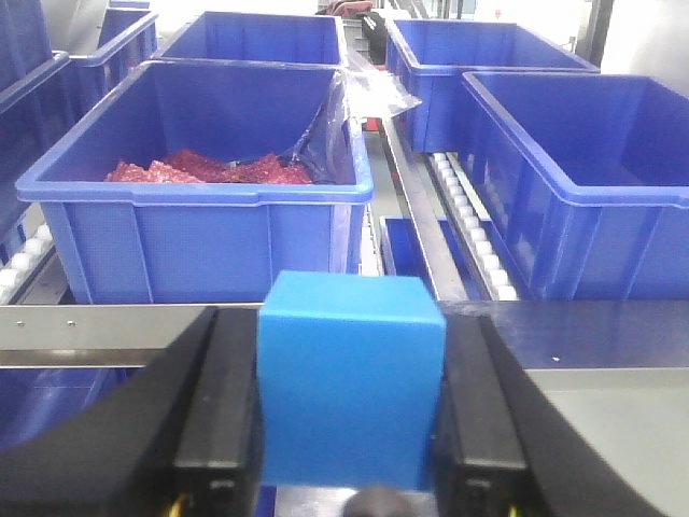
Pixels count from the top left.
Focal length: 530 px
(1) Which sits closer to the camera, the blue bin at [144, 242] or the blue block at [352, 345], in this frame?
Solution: The blue block
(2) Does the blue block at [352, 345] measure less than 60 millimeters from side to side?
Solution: Yep
